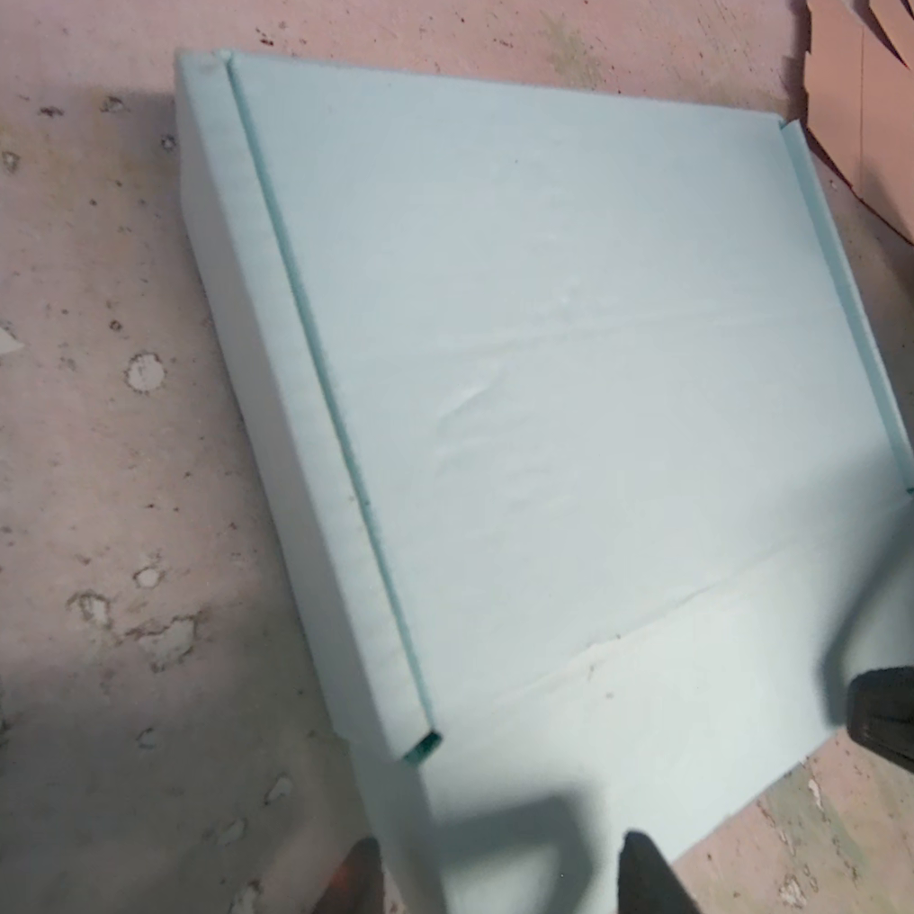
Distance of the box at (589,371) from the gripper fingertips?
81 millimetres
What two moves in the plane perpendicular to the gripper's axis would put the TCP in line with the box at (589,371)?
19 millimetres right / 58 millimetres up
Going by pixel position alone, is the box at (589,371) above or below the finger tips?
above
